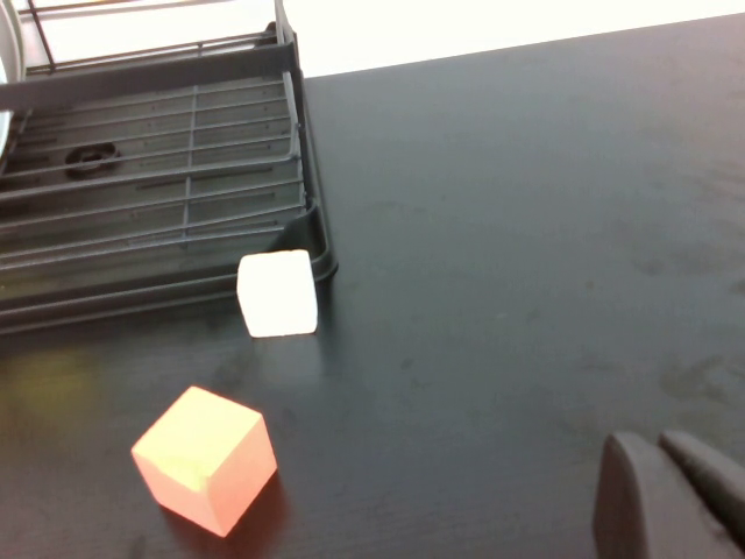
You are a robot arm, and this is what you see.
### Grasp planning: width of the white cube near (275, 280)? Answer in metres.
about 0.039 m

